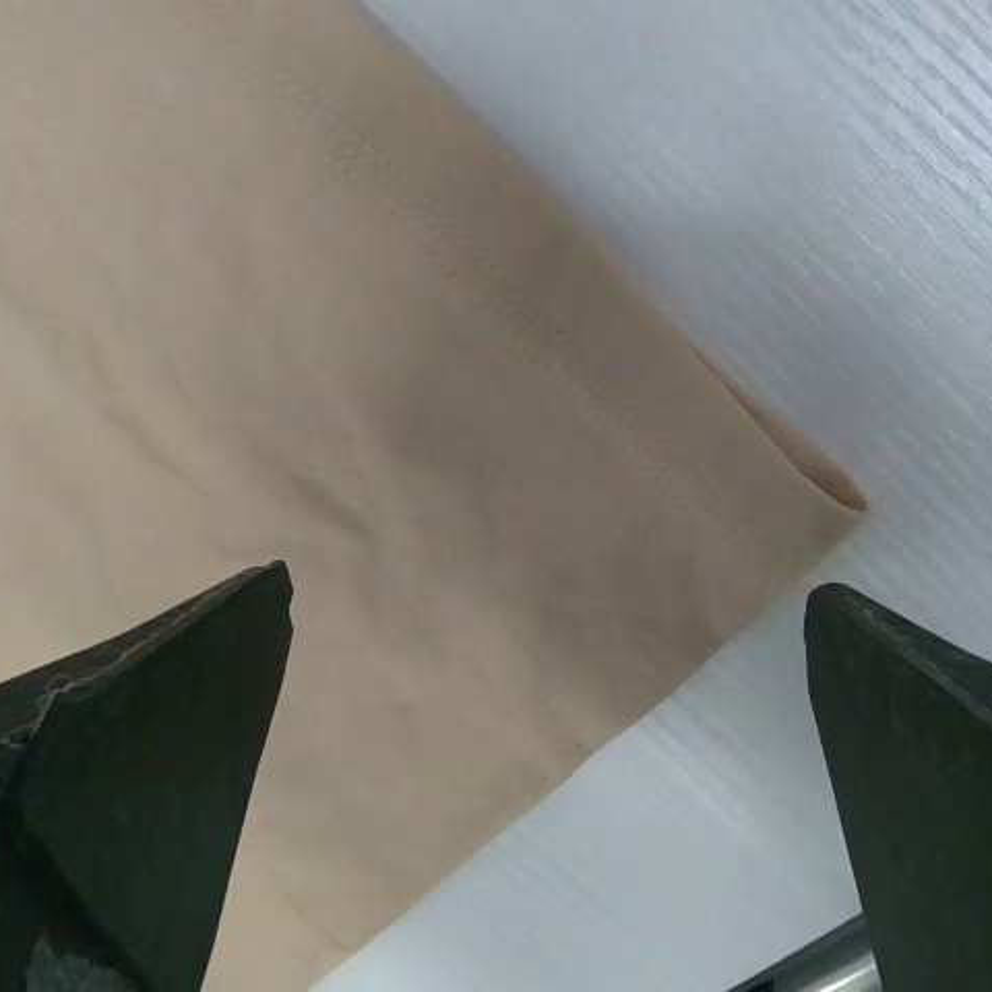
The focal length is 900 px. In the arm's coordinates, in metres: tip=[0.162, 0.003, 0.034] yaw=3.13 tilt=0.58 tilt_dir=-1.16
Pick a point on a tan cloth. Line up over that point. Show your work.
Tan cloth: pixel (158, 319)
Where the gripper would land: (583, 536)
Gap right in the picture ≈ -0.087 m
Gap up in the picture ≈ 0.039 m
Picture right, in the arm's axes = (cos(yaw), sin(yaw)) = (cos(3.13), sin(3.13)) = (-1.000, 0.012)
Picture up, in the arm's axes = (-sin(yaw), cos(yaw)) = (-0.012, -1.000)
Move = gap right · picture right + gap up · picture up = -0.087 · (-1.000, 0.012) + 0.039 · (-0.012, -1.000) = (0.087, -0.040) m
Goal = tip + move = (0.162, 0.003) + (0.087, -0.040) = (0.249, -0.037) m
Distance to move = √(0.087² + (-0.040)²) = 0.096 m
Lined up before moving (within 0.02 m)? 0.096 ≥ 0.02, so no
